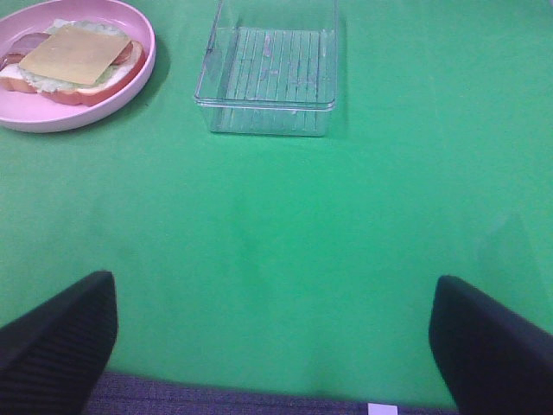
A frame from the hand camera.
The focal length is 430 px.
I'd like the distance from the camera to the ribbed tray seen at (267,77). 18.5 inches
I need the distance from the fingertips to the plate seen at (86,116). 14.4 inches
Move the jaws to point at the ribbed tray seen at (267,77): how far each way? 0.1 inches to the left, 0.8 inches up
